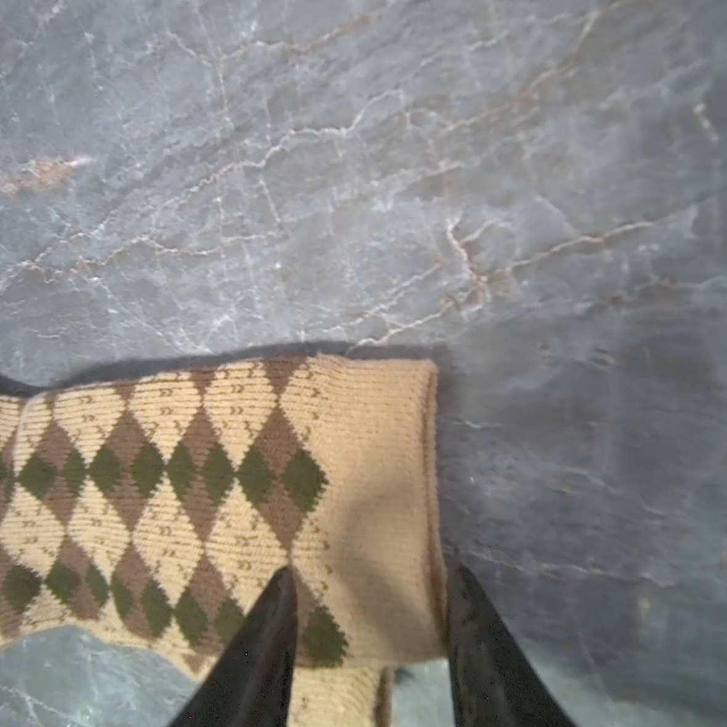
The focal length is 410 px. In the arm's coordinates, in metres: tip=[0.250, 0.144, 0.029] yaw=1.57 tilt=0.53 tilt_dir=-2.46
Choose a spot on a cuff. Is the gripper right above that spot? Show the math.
Cuff: at (381, 488)
Where the gripper would land: (382, 574)
Offset right in the image ≈ -0.001 m
Offset up in the image ≈ 0.020 m
Image right, in the arm's axes = (cos(yaw), sin(yaw)) = (cos(1.57), sin(1.57)) = (0.001, 1.000)
Image up, in the arm's axes = (-sin(yaw), cos(yaw)) = (-1.000, 0.001)
Move = offset right · image right + offset up · image up = -0.001 · (0.001, 1.000) + 0.020 · (-1.000, 0.001) = (-0.020, -0.001) m
Goal = tip + move = (0.250, 0.144) + (-0.020, -0.001) = (0.230, 0.143) m
Distance to move = √((-0.020)² + (-0.001)²) = 0.02002 m
Lined up (within 0.02 m)? 0.02002 ≥ 0.02, so no
